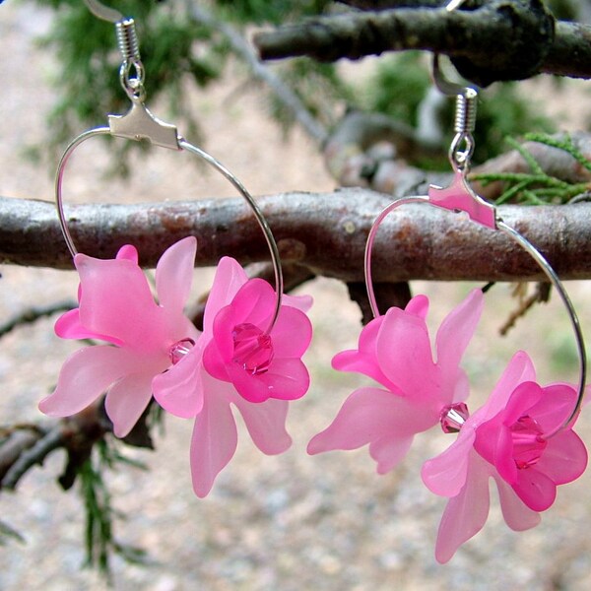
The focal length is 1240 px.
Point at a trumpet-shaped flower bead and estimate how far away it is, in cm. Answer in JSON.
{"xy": [243, 361], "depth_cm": 15.3}
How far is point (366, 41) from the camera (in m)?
0.166
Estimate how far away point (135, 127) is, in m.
0.161
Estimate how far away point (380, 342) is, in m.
0.155
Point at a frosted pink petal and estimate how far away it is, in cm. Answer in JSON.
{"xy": [212, 436], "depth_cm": 15.7}
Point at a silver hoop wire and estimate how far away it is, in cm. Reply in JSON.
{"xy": [532, 254], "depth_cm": 14.8}
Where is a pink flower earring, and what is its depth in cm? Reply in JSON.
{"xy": [442, 387], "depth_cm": 16.0}
